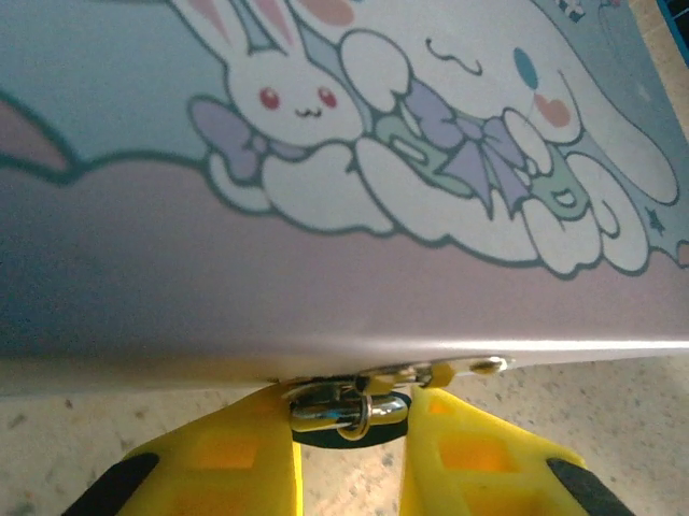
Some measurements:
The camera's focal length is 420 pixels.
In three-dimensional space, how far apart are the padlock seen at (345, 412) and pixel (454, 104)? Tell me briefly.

Best guess: 5.4 centimetres.

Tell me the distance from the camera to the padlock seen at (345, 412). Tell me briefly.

Around 7.6 centimetres.

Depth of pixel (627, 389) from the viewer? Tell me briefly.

21.2 centimetres or so.

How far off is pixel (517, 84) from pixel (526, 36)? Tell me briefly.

Close to 1.4 centimetres.

